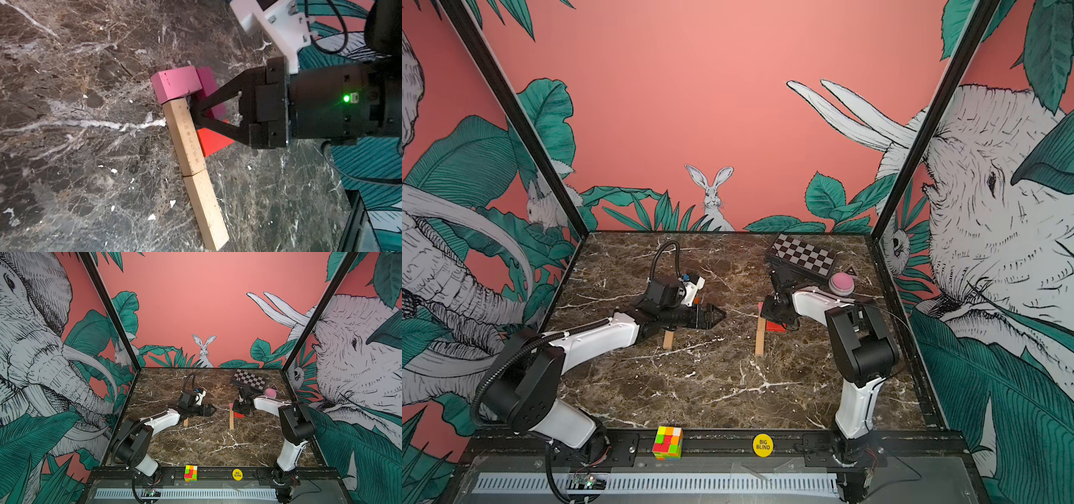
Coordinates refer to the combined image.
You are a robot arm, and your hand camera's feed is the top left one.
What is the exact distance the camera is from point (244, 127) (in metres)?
0.232

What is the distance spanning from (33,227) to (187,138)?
6.12 inches

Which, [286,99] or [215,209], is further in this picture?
[215,209]

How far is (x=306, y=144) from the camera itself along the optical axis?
20.21 inches

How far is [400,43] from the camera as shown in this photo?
0.174 m

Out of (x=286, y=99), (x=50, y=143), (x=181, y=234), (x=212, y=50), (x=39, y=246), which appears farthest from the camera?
(x=212, y=50)

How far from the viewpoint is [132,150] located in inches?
8.28

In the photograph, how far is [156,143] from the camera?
0.234 metres

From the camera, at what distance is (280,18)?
233 mm

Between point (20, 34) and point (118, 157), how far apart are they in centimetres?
11.9

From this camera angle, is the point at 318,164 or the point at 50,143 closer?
the point at 50,143

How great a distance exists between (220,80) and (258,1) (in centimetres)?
12.8

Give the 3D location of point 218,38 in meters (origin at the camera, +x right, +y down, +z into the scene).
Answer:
(0.021, -0.120, 0.370)

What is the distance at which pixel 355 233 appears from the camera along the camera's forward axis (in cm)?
58.9

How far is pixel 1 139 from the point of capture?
0.442 feet

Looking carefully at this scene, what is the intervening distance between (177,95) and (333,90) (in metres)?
0.133

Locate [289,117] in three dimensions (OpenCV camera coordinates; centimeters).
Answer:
(7.0, -0.6, 21.6)
